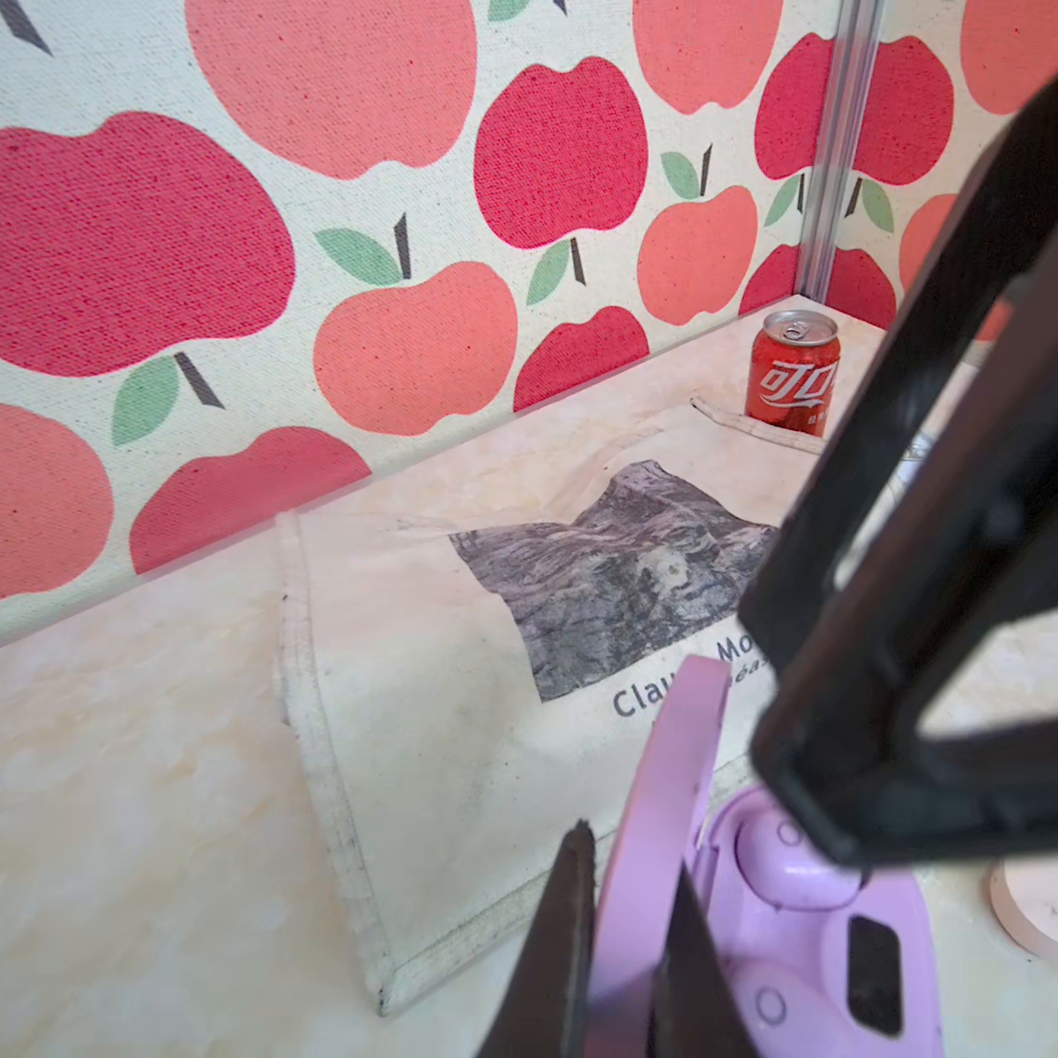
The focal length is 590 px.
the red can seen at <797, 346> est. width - 2.4 inches.
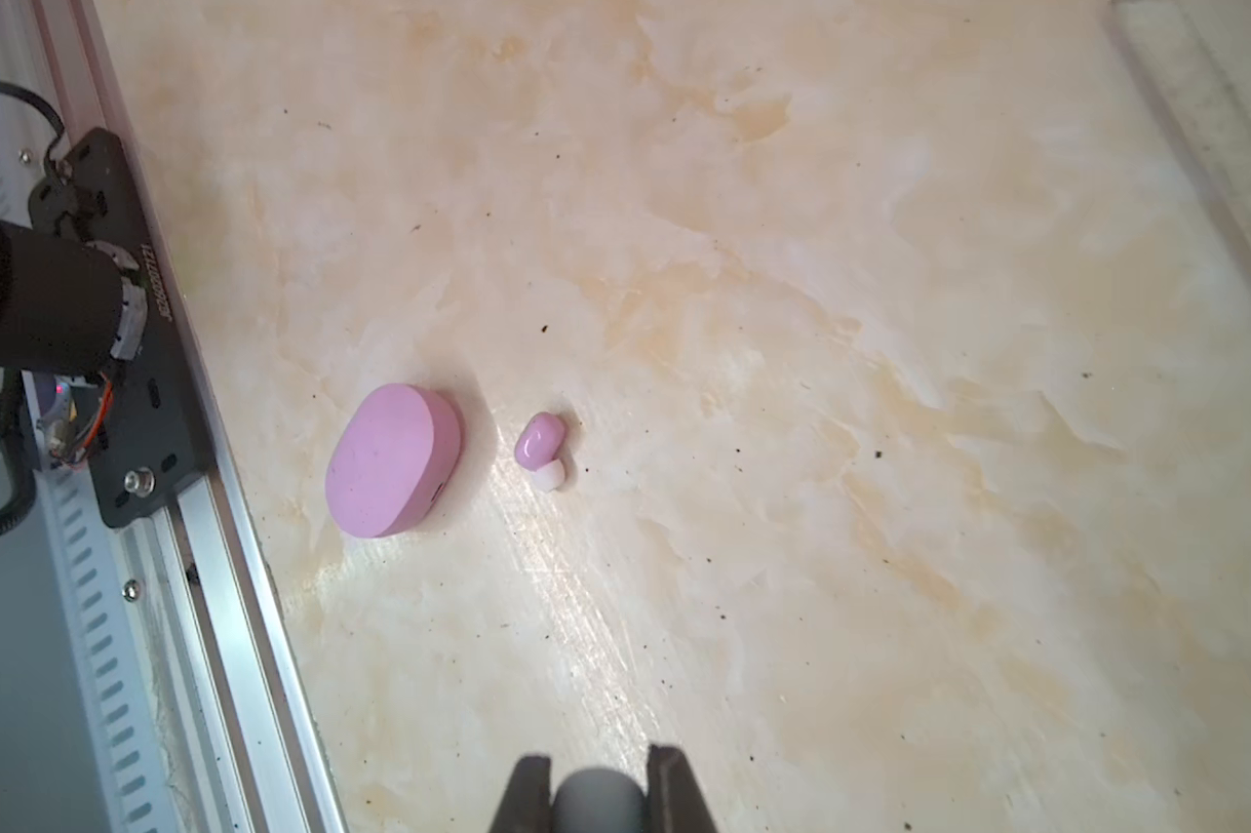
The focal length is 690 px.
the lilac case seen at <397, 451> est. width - 1.7 inches.
